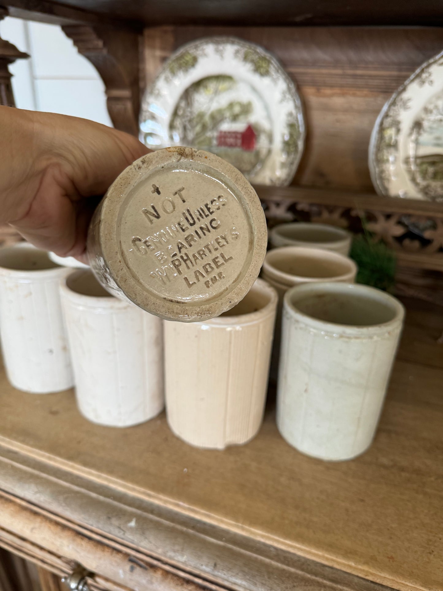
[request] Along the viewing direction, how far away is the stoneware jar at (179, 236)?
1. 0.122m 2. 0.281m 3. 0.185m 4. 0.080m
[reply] 2. 0.281m
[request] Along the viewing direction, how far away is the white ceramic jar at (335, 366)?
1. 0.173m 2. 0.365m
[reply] 2. 0.365m
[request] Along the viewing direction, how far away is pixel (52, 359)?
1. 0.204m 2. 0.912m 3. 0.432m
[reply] 3. 0.432m
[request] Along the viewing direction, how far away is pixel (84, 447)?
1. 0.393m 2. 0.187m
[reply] 1. 0.393m
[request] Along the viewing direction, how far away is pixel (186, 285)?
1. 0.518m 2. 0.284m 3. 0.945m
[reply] 2. 0.284m
